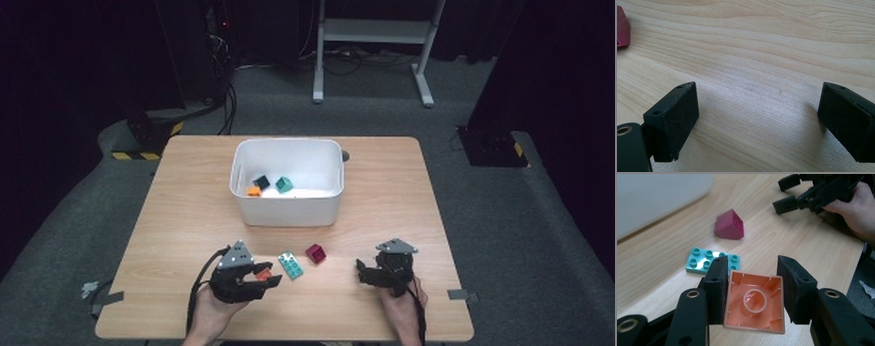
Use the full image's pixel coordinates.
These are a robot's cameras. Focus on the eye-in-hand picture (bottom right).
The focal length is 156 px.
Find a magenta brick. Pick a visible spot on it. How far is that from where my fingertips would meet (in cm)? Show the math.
Where the fingertips would meet: pixel (751, 270), depth ≈ 11.4 cm
Magenta brick: pixel (729, 225), depth ≈ 20.7 cm
Ahead = object depth − fingertip depth = 20.7 − 11.4 = 9.3 cm
Right of the fingertips ≈ -2.1 cm
Down from the fingertips ≈ -5.4 cm
Distance = √(ahead² + right² + down²) = √(9.3² + (-2.1)² + (-5.4)²) = 11.0 cm
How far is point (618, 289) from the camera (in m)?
0.164
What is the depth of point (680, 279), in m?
0.183
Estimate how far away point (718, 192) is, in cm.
28.7
